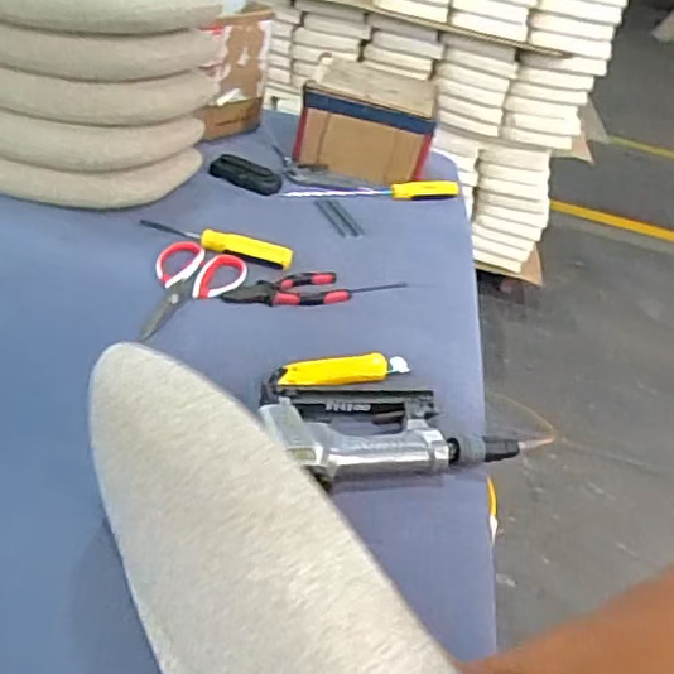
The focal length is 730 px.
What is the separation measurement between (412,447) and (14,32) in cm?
64.7

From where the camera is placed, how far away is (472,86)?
2148 mm

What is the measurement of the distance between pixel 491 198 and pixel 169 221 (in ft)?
5.374

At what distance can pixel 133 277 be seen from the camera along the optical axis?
0.825 m

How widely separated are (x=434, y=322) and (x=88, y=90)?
0.497 m

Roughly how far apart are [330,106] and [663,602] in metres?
0.928

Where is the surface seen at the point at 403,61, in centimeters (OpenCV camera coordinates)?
(20.0, -83.1, 215.6)

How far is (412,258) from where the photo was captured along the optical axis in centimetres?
102.5

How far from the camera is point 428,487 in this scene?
672mm

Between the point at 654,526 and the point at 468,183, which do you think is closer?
the point at 654,526

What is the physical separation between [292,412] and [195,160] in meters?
0.486

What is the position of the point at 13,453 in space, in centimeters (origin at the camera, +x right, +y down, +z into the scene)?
(-26.7, 9.6, 59.2)

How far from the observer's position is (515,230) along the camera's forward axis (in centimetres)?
239.3

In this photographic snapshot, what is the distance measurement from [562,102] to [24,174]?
1.689 m

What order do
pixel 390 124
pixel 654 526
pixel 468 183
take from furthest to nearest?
pixel 468 183
pixel 654 526
pixel 390 124

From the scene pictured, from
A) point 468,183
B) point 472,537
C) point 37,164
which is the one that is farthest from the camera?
point 468,183

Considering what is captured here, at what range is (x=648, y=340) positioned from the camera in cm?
257.4

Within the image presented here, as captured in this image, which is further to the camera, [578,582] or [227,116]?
[578,582]

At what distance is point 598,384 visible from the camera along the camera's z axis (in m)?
2.268

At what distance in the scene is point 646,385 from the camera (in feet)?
7.629

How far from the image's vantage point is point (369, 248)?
100.3cm

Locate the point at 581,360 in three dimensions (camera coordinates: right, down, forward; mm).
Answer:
(774, 71, 2371)

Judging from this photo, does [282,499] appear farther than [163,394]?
No
